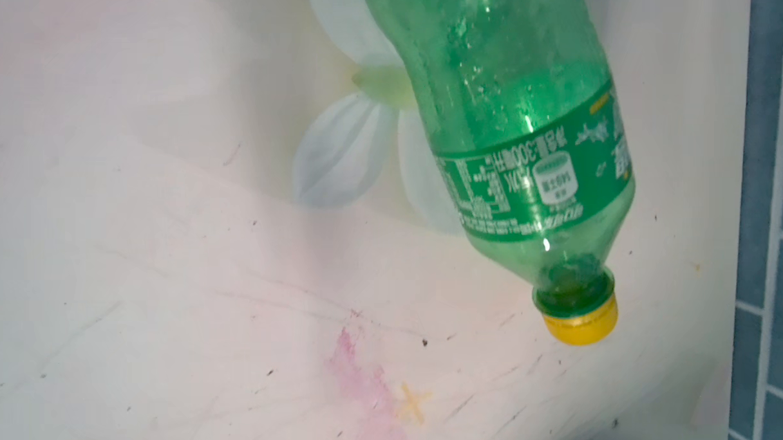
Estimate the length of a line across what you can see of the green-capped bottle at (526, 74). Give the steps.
True size ~ 5.8 cm
Edges: (415, 97), (605, 59)
Size in pixels = sqrt((605 - 415)**2 + (97 - 59)**2) = 194 px
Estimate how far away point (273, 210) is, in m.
0.150
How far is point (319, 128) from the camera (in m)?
0.152
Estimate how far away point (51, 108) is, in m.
0.117
